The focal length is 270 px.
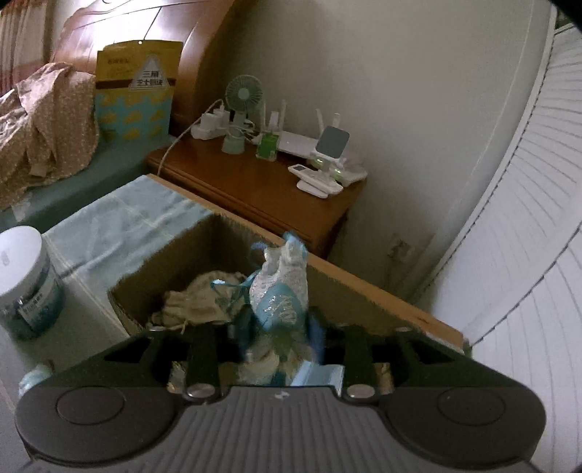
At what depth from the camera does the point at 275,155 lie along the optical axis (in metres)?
0.679

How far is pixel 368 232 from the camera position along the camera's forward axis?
874mm

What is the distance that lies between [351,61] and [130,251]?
0.733 m

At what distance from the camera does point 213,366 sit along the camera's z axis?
2.64 inches

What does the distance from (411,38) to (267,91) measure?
0.485 meters

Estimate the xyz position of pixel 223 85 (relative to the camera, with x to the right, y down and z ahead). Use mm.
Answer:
(-192, -540, 762)

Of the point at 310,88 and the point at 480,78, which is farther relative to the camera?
the point at 310,88

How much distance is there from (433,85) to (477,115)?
0.147 meters

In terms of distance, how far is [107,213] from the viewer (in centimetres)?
33.0

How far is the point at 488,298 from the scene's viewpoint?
370 mm

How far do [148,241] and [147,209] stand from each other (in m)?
0.071

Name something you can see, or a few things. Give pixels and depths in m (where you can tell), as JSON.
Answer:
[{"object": "open cardboard box", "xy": [364, 291]}, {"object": "lacy blue pouch", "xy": [282, 287], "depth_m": 0.136}]

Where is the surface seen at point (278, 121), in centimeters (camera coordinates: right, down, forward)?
(-0.8, -31.9, 62.2)

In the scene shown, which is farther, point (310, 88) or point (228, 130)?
point (310, 88)

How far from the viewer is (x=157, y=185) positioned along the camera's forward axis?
401mm

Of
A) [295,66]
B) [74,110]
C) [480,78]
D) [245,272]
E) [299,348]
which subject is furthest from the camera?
[295,66]

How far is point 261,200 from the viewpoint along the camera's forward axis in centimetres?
54.0

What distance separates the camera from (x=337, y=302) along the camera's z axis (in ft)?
0.765
